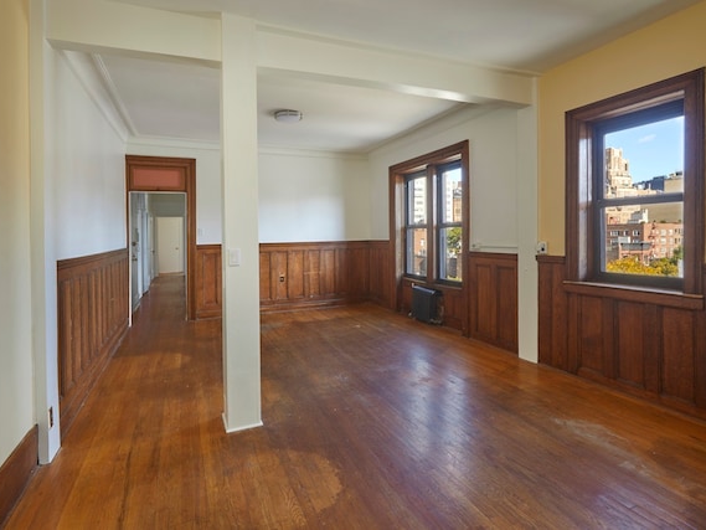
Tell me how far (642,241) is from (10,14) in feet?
13.9

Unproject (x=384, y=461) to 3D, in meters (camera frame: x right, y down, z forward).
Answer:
(0.17, 1.08, 2.16)

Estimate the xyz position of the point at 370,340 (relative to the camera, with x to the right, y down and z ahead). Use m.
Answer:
(0.20, 0.90, 4.65)

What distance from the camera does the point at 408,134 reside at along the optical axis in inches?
223

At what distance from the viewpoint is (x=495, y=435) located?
8.07 ft

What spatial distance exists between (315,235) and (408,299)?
6.51 feet

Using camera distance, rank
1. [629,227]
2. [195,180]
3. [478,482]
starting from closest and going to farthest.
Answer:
[478,482], [629,227], [195,180]

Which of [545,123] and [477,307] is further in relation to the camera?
[477,307]

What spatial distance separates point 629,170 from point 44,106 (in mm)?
4029

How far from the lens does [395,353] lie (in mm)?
4168

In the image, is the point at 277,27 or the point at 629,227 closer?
the point at 277,27

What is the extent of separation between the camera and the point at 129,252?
5.48 meters

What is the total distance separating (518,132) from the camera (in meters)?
3.94

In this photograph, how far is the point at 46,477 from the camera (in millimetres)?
1963

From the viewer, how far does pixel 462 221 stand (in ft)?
15.9

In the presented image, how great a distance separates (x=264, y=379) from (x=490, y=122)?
352 cm

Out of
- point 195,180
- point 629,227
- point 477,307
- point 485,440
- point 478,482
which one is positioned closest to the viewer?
point 478,482

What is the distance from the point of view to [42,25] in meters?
2.13

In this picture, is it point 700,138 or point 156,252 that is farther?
point 156,252

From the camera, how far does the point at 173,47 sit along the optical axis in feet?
7.95

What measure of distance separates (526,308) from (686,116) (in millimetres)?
1941

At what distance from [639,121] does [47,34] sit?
404cm

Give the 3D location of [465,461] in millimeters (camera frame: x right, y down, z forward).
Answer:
(615, 1074, 2171)
